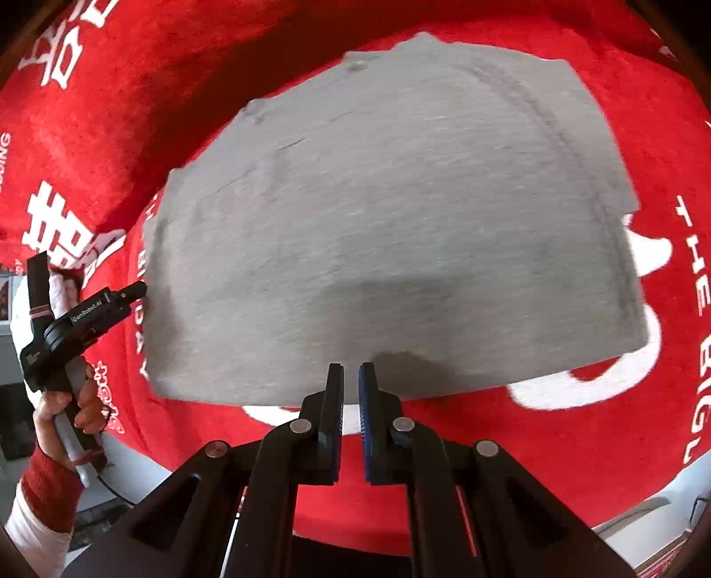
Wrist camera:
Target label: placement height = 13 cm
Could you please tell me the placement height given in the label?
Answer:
The placement height given is 13 cm.
Estimate the true distance between pixel (x=517, y=363) and pixel (x=282, y=128). Give it in centimetres. Round it.
Answer:
~26 centimeters.
pixel (x=282, y=128) or pixel (x=525, y=406) nearer to camera
Answer:
Pixel (x=525, y=406).
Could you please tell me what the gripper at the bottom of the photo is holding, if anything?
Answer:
Nothing; it looks empty.
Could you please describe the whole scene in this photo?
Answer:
A folded grey piece of fabric, which looks like a garment, lies on a red cloth with white lettering and designs. Two dark gripper fingers reach in from the bottom edge. At the left, a person's hand in a red and white sleeve holds a black device.
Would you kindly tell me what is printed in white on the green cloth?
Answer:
The cloth is actually red, and it has white letters, characters and designs printed on it.
